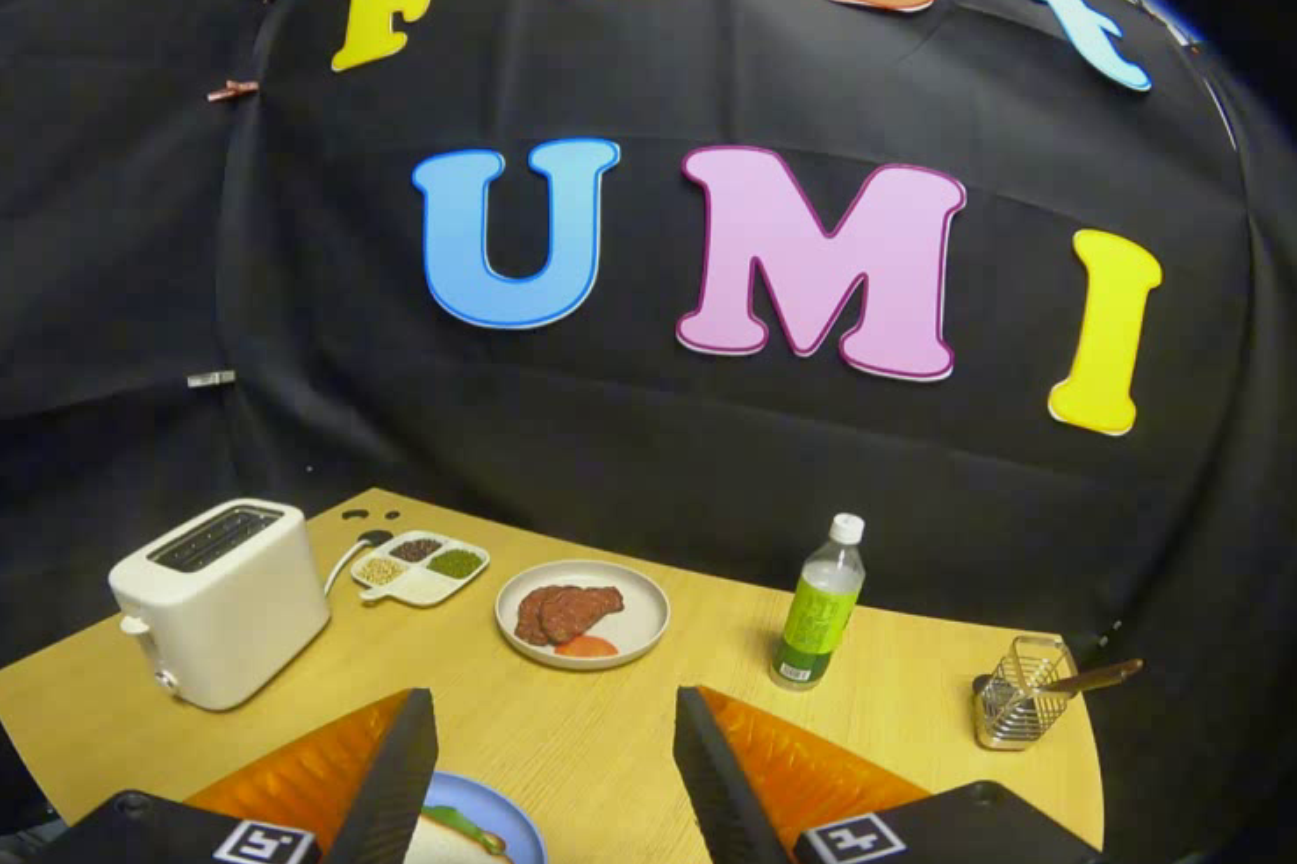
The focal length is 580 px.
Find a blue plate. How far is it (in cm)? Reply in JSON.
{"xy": [457, 792], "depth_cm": 37.1}
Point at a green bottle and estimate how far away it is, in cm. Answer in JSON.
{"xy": [832, 573], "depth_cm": 47.5}
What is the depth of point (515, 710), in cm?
50.7
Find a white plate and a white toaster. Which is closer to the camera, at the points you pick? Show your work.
White plate: at (629, 629), depth ≈ 63.3 cm
White toaster: at (216, 585), depth ≈ 42.6 cm
Depths: 42.6 < 63.3
Answer: white toaster
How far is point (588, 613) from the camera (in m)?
0.637
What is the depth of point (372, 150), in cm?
78.5
